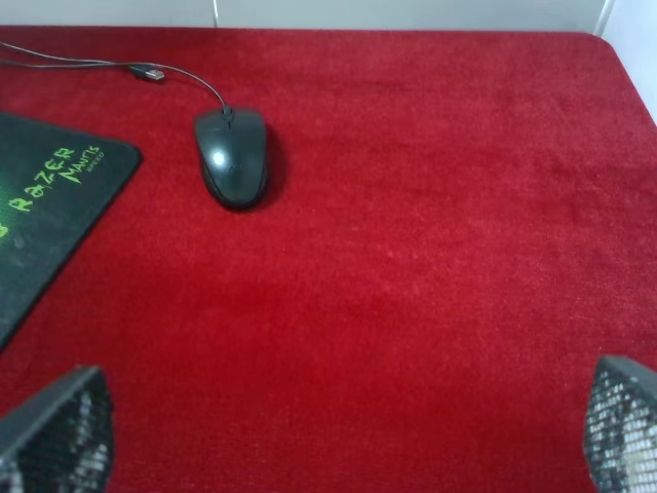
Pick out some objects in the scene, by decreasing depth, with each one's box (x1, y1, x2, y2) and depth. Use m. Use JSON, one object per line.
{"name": "black mouse pad", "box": [0, 112, 141, 349], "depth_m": 0.494}
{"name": "black computer mouse", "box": [195, 107, 268, 210], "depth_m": 0.479}

